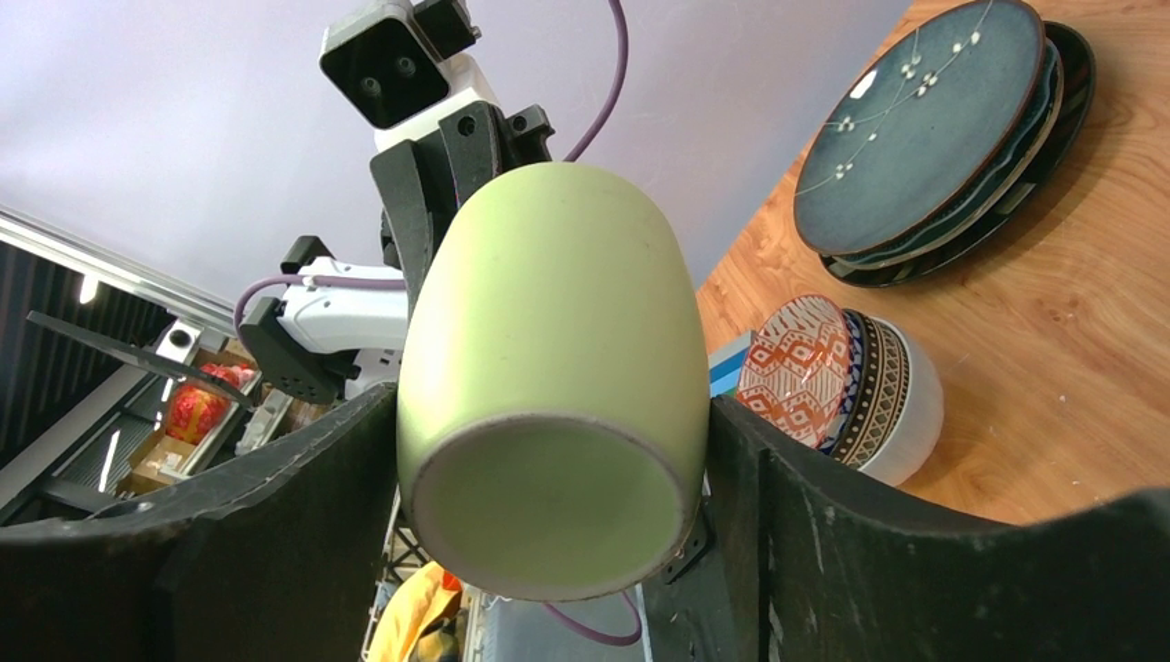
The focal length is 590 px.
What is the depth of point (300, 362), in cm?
46.5
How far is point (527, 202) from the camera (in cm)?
13.7
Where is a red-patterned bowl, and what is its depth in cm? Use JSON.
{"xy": [794, 373], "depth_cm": 42.6}
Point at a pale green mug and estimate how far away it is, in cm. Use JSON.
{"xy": [553, 378], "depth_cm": 10.3}
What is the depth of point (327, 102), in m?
0.71
